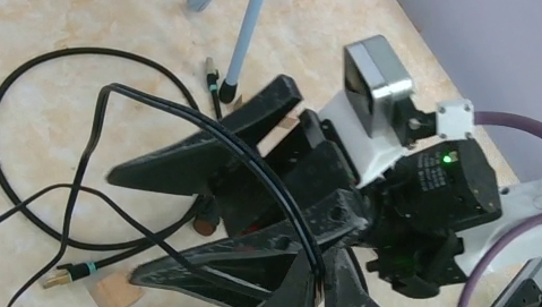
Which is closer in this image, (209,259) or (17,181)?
(209,259)

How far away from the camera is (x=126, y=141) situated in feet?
1.719

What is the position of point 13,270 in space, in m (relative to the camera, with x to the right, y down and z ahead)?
(-0.213, 0.098, 0.420)

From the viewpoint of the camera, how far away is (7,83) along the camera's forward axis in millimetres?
495

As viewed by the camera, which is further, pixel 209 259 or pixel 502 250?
pixel 502 250

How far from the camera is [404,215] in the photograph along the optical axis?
32.2cm

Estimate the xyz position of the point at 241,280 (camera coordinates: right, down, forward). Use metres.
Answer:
(-0.016, 0.073, 0.279)

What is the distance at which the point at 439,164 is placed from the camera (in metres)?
0.304

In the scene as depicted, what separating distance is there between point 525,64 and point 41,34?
2.416 feet

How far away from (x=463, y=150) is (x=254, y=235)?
0.478ft

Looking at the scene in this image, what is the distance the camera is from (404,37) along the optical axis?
855mm

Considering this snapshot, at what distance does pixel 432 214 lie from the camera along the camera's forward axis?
314mm

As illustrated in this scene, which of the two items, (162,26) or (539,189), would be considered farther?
(162,26)

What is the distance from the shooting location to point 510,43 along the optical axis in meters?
0.833

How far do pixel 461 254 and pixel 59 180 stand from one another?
0.364 m

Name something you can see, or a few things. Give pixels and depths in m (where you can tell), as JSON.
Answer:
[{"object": "block", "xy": [114, 295], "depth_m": 0.417}, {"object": "thin black cable", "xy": [257, 162]}]

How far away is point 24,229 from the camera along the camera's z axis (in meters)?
0.440

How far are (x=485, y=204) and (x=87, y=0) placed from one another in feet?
1.601
